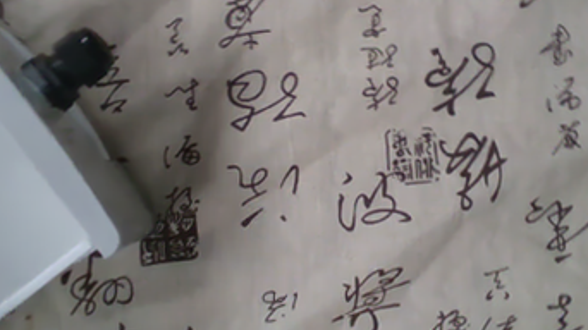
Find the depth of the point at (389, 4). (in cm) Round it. Its depth is about 42cm.
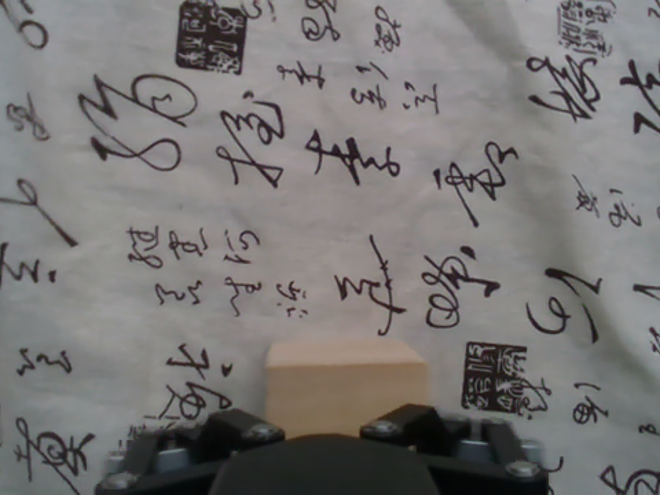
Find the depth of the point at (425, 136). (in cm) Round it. Its depth is about 29cm.
